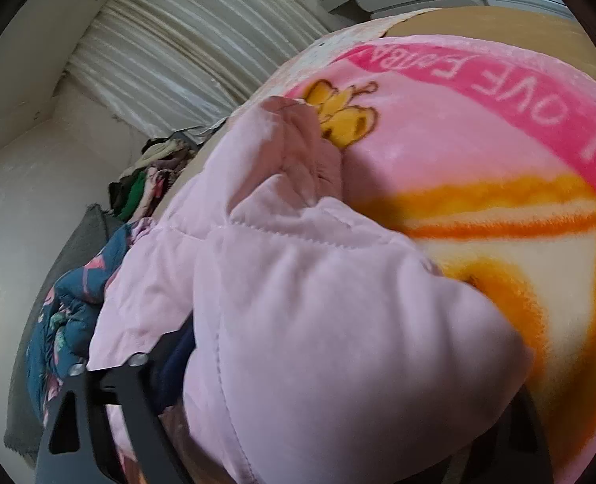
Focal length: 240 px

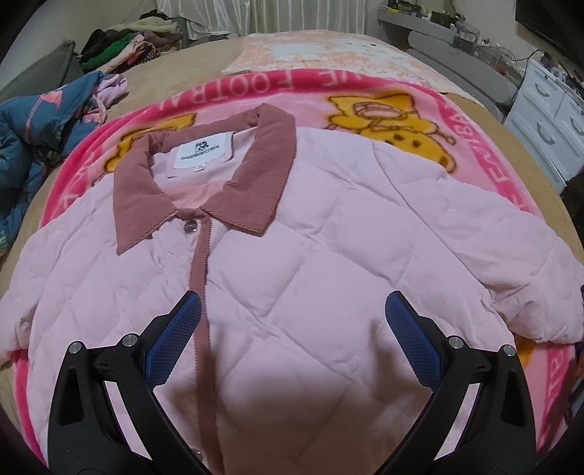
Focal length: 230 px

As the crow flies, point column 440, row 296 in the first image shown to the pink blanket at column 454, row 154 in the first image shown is 4.4 inches.
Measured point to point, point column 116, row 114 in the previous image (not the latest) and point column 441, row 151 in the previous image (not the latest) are 117.6 inches apart.
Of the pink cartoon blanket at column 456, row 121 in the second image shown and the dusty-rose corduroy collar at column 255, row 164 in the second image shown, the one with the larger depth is the pink cartoon blanket.
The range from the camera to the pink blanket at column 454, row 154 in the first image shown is 4.8 inches.
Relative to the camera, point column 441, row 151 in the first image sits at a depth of 5.1 inches.
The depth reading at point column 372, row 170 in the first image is 6.8 inches.
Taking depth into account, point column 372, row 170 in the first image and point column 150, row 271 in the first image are 6.7 inches apart.
